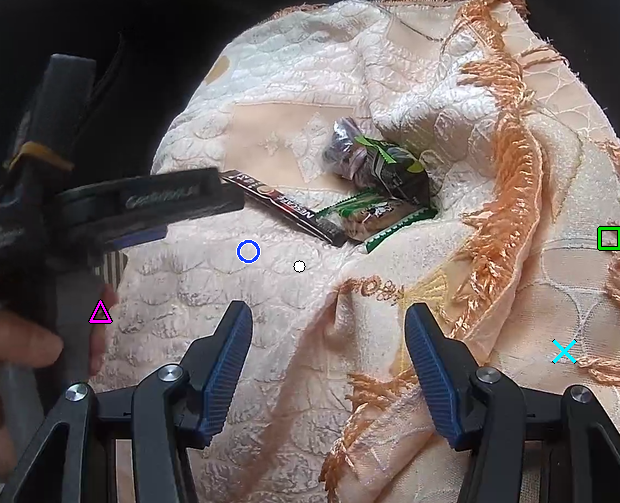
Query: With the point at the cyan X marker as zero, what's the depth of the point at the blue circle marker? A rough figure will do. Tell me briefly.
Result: Looks like 17 cm.
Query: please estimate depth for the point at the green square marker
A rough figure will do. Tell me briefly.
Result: The depth is 8 cm.
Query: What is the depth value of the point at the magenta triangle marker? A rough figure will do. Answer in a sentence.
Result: The camera is 14 cm from the point at the magenta triangle marker.
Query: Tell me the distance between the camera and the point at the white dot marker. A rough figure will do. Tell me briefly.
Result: It's 24 cm away.
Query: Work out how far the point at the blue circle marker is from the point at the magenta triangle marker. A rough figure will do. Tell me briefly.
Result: It's about 13 cm.
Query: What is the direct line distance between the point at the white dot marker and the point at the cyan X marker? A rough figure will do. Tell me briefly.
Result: ~18 cm
